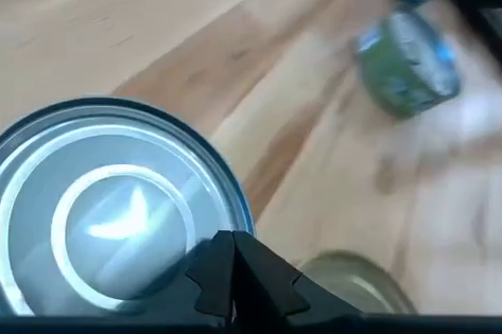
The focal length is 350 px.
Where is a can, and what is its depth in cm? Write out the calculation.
Location: (100, 189)
Edges: (25, 118), (131, 304)
Span in the image = √((131 − 25)² + (304 − 118)²) = 214 px
Actual span ≈ 6.1 cm
Depth = focal length × actual span / span in the image = 350 × 6.1 / 214 = 10.0 cm
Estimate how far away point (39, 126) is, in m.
0.099
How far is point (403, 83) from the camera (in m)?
0.241
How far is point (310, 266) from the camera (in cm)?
16.4
